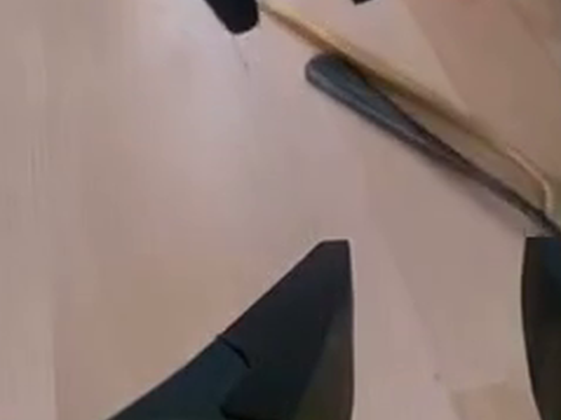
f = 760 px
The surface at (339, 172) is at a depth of 24.2 cm.
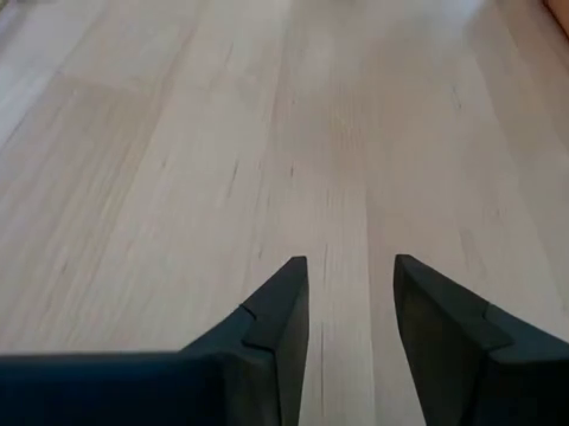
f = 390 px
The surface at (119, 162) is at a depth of 15.5 cm.
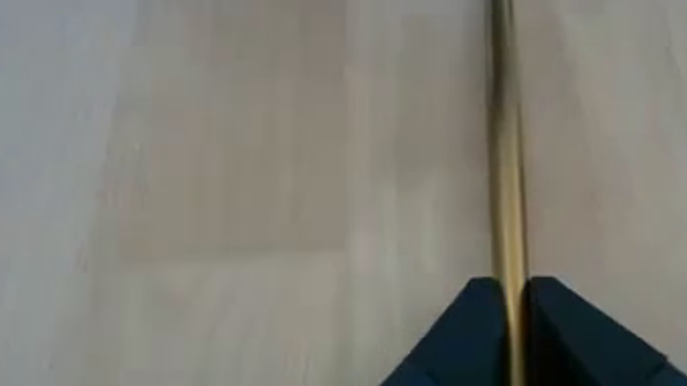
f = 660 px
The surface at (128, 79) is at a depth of 13.4 cm.
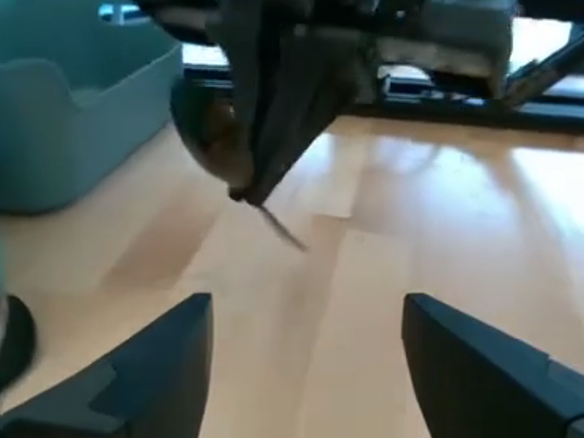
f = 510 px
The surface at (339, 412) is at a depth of 23.4 cm.
